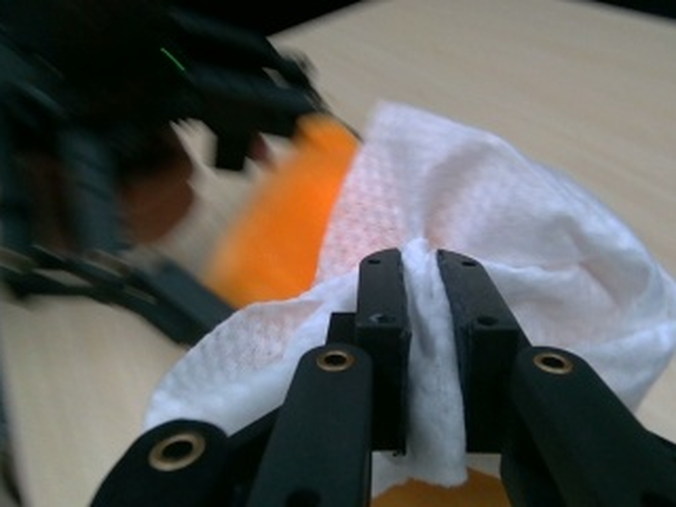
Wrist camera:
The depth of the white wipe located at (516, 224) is 11.4 cm.
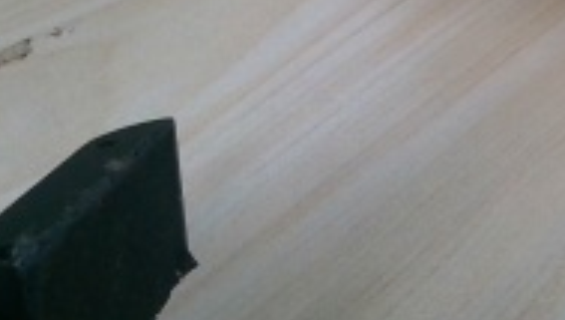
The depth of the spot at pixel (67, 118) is 15.1 cm.
